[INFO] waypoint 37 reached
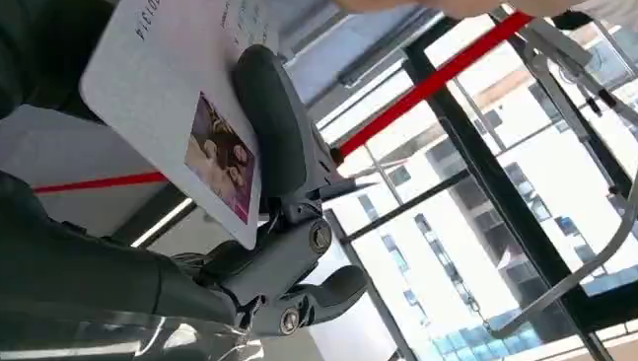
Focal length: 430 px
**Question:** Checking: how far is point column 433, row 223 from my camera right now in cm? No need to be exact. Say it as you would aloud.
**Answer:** Three hundred seventy centimetres.

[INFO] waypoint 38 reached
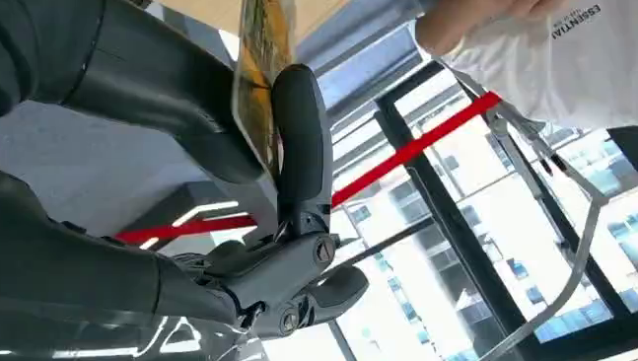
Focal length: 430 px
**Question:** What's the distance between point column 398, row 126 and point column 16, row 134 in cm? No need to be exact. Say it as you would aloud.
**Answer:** Two hundred ninety-two centimetres.

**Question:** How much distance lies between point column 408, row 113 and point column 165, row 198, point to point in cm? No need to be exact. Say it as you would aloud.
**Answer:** Two hundred twenty-nine centimetres.

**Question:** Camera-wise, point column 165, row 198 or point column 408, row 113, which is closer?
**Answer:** Point column 165, row 198.

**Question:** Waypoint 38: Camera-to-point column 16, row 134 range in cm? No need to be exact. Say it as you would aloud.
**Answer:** One hundred seventy-one centimetres.

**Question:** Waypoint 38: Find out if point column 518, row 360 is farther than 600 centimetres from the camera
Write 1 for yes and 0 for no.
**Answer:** 0

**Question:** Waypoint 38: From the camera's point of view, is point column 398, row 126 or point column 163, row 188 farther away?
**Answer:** Point column 398, row 126.

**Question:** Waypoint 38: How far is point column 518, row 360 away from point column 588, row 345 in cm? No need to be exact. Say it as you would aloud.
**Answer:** Fifty centimetres.

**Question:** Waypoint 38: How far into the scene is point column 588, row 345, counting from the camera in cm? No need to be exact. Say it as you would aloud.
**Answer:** Three hundred twenty centimetres.

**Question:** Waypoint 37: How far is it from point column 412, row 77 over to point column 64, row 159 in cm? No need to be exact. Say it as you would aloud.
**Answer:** Two hundred seventy-seven centimetres.

